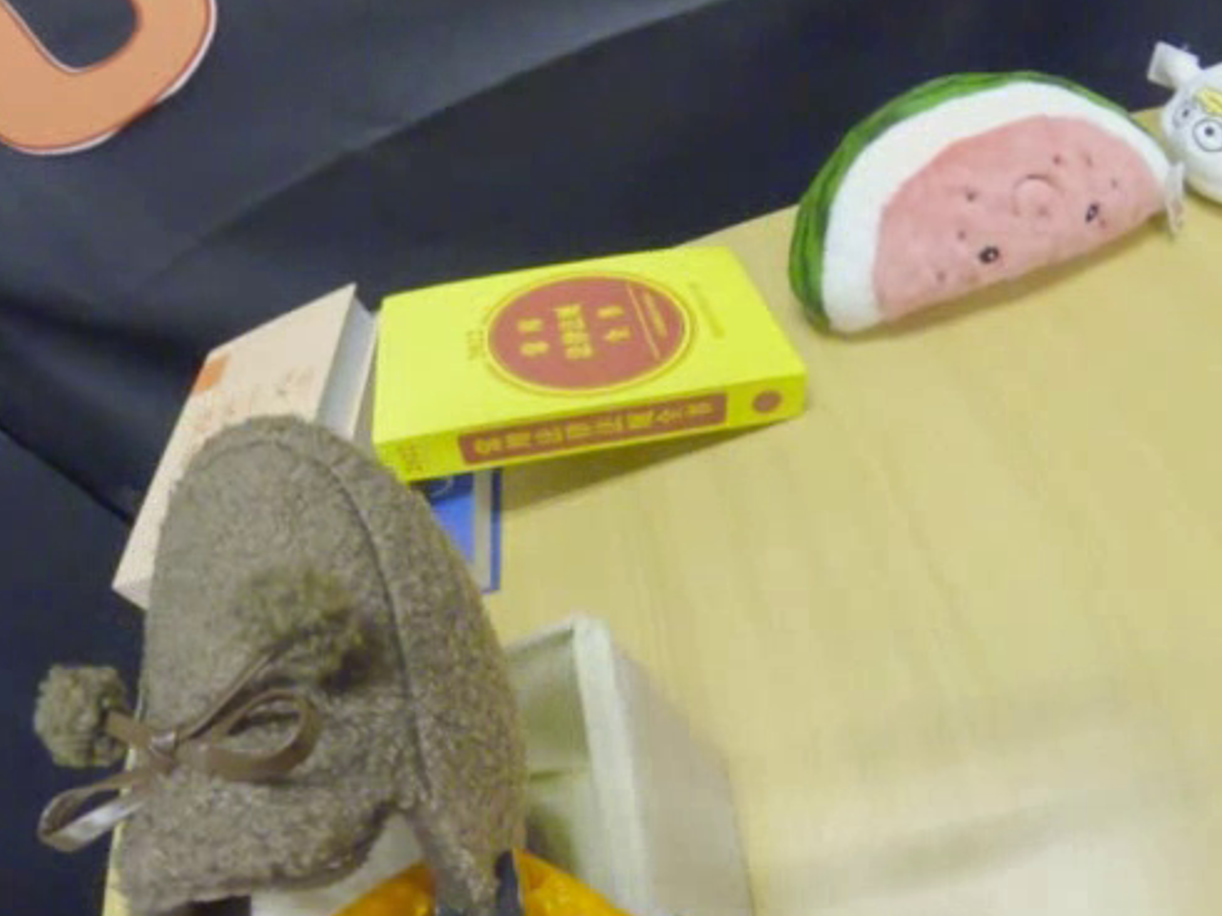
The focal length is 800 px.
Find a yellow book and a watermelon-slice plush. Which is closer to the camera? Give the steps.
Yellow book: pixel (618, 349), depth ≈ 48.2 cm
Watermelon-slice plush: pixel (1004, 170), depth ≈ 38.4 cm
Depths: 38.4 < 48.2
Closer: watermelon-slice plush
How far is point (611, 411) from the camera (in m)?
0.457
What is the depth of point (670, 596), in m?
0.442
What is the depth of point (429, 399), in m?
0.474
